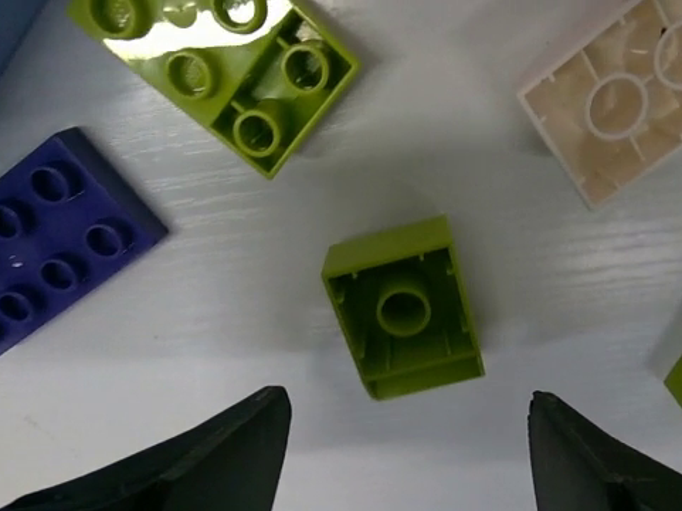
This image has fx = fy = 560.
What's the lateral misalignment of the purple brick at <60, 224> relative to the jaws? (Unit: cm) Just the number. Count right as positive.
-8.2

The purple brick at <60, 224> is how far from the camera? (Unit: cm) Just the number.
13.3

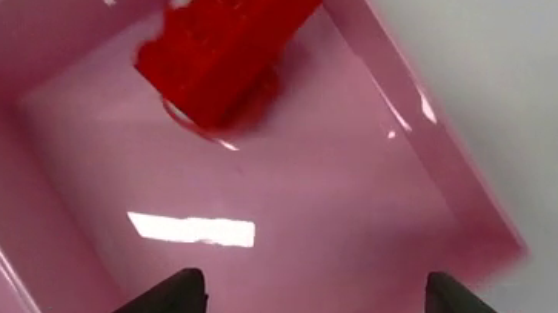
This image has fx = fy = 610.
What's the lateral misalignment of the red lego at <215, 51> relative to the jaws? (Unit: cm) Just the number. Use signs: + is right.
-3.8

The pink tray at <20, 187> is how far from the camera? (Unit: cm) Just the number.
22.8

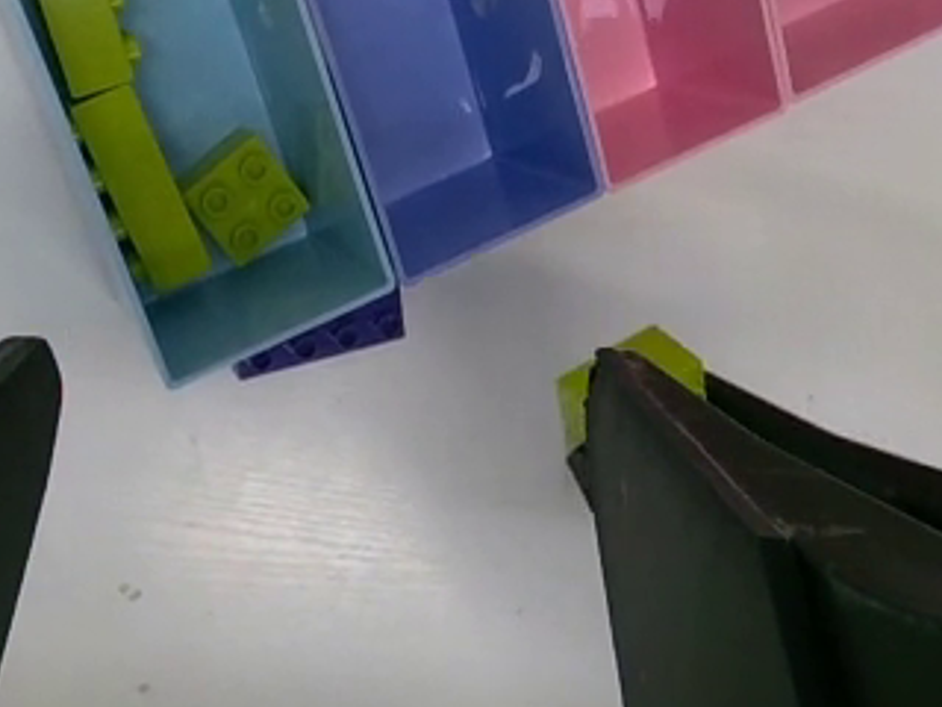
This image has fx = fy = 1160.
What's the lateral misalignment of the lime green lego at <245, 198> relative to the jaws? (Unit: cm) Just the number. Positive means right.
-3.0

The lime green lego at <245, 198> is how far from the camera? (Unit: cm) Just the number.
37.5

